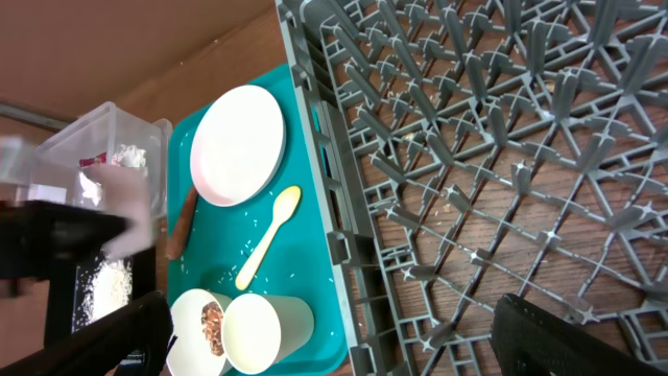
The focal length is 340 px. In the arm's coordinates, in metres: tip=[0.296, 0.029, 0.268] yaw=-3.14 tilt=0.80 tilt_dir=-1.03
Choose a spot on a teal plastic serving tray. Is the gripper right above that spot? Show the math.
Teal plastic serving tray: at (228, 228)
Spot straight below the gripper: (463, 281)
Error right in the picture ~ -0.323 m
Error up in the picture ~ 0.069 m
Picture right, in the arm's axes = (cos(yaw), sin(yaw)) = (cos(-3.14), sin(-3.14)) = (-1.000, -0.002)
Picture up, in the arm's axes = (-sin(yaw), cos(yaw)) = (0.002, -1.000)
Move = error right * picture right + error up * picture up = -0.323 * (-1.000, -0.002) + 0.069 * (0.002, -1.000) = (0.323, -0.068) m
New position = tip + move = (0.296, 0.029) + (0.323, -0.068) = (0.619, -0.039) m
Length of the move = sqrt(0.323**2 + (-0.068)**2) = 0.330 m
Lined up (within 0.02 m)? 0.330 >= 0.02, so no
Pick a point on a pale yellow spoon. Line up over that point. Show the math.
Pale yellow spoon: at (286, 202)
Spot straight below the gripper: (463, 281)
Error right in the picture ~ -0.213 m
Error up in the picture ~ 0.096 m
Picture right, in the arm's axes = (cos(yaw), sin(yaw)) = (cos(-3.14), sin(-3.14)) = (-1.000, -0.002)
Picture up, in the arm's axes = (-sin(yaw), cos(yaw)) = (0.002, -1.000)
Move = error right * picture right + error up * picture up = -0.213 * (-1.000, -0.002) + 0.096 * (0.002, -1.000) = (0.213, -0.096) m
New position = tip + move = (0.296, 0.029) + (0.213, -0.096) = (0.509, -0.067) m
Length of the move = sqrt(0.213**2 + (-0.096)**2) = 0.234 m
Lined up before the move (within 0.02 m)? 0.234 >= 0.02, so no
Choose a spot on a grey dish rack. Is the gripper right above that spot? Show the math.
Grey dish rack: at (567, 81)
Spot straight below the gripper: (463, 281)
Error right in the picture ~ 0.095 m
Error up in the picture ~ 0.146 m
Picture right, in the arm's axes = (cos(yaw), sin(yaw)) = (cos(-3.14), sin(-3.14)) = (-1.000, -0.002)
Picture up, in the arm's axes = (-sin(yaw), cos(yaw)) = (0.002, -1.000)
Move = error right * picture right + error up * picture up = 0.095 * (-1.000, -0.002) + 0.146 * (0.002, -1.000) = (-0.095, -0.146) m
New position = tip + move = (0.296, 0.029) + (-0.095, -0.146) = (0.201, -0.117) m
Length of the move = sqrt((-0.095)**2 + (-0.146)**2) = 0.174 m
Lined up (within 0.02 m)? 0.174 >= 0.02, so no
